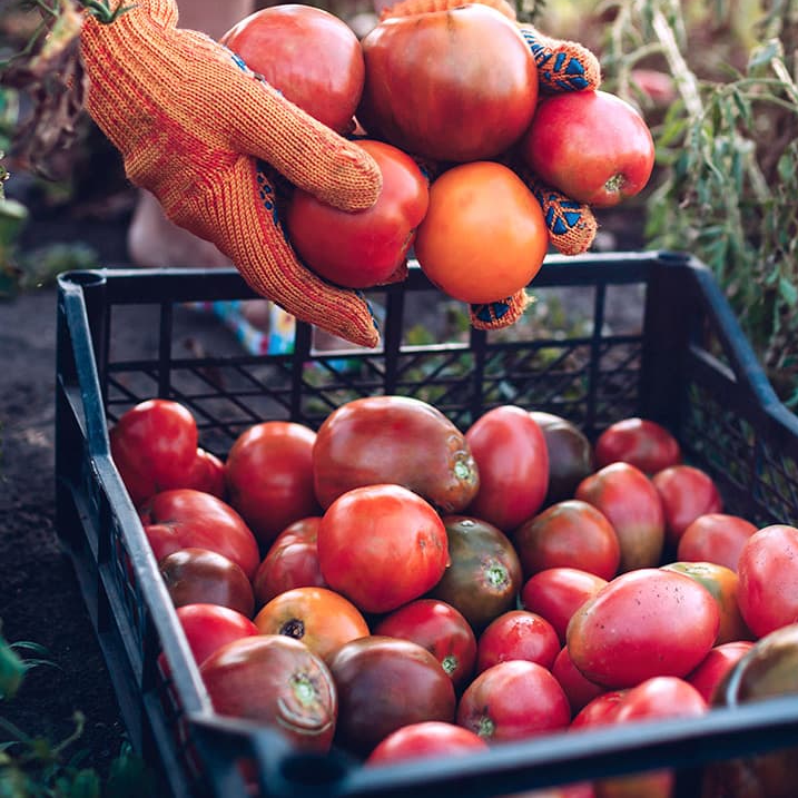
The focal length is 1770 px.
check: width of the tomato at (449,84) < 0.049 metres? Reply YES or NO. Answer: NO
check: width of the orange tomato at (481,233) < 0.1 metres? Reply YES or NO. Answer: YES
The orange tomato at (481,233) — depth? Answer: 0.881 metres
